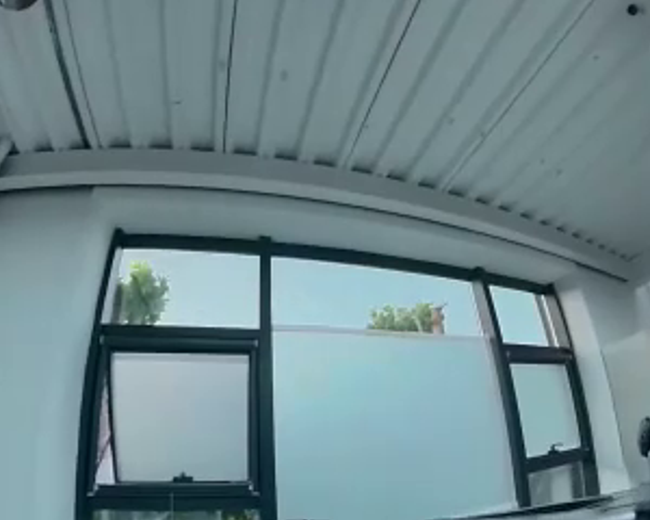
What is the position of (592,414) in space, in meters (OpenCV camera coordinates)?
(2.243, 1.102, 2.081)

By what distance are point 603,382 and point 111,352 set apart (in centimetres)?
348.8

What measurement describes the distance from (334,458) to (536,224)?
2426mm

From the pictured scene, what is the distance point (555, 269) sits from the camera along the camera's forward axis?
267.3 centimetres

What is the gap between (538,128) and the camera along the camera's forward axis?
1877 millimetres

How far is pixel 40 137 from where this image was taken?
1550 millimetres

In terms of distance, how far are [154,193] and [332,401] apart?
5.124ft

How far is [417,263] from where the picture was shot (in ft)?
8.139

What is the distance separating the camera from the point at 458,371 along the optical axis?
6.809ft

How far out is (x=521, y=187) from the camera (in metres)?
2.283

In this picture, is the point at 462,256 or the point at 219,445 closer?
the point at 219,445

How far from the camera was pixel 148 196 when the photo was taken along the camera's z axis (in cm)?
176.8

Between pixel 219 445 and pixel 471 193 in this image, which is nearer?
pixel 219 445

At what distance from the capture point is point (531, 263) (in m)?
2.589

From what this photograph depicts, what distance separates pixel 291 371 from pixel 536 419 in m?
1.890

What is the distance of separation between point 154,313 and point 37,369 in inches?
28.76

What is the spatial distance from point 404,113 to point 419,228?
2.439ft

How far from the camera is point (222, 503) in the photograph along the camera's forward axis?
3.911ft

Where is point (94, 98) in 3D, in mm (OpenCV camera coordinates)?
(-1142, -907, 1490)

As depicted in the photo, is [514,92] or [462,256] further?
[462,256]

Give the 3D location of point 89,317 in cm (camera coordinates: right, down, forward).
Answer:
(-121.9, 23.3, 146.1)
